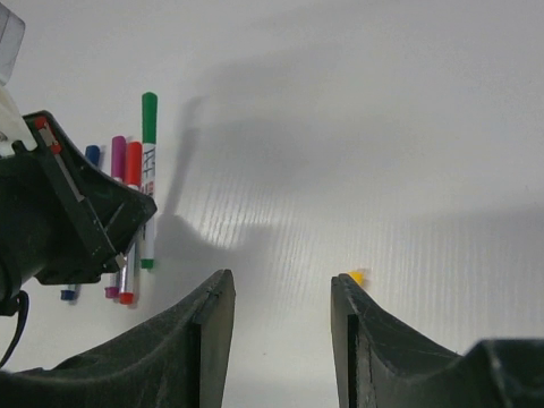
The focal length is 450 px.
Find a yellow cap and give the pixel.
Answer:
(356, 277)

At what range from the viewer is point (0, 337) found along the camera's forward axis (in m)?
0.38

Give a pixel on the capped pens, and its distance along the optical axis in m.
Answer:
(134, 161), 0.393 m

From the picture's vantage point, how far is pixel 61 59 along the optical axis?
497mm

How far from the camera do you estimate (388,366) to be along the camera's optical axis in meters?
0.07

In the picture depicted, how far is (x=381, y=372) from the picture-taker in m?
0.07

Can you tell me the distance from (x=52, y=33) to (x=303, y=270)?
416 mm

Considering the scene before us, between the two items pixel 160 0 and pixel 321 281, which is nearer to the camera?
pixel 321 281

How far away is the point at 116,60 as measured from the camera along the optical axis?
0.47 meters

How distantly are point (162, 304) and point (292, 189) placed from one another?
13.0 cm

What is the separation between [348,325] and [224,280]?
0.169 feet

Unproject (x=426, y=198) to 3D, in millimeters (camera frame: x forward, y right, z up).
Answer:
(294, 104, 3)

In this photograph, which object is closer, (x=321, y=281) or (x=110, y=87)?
(x=321, y=281)

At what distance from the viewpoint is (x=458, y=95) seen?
0.32 meters

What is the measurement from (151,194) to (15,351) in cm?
17.0

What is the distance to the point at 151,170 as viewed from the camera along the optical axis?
0.39m

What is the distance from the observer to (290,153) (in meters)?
0.35

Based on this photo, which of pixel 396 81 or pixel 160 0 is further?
pixel 160 0

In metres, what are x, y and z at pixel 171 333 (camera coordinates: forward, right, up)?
(0.091, -0.020, -0.027)
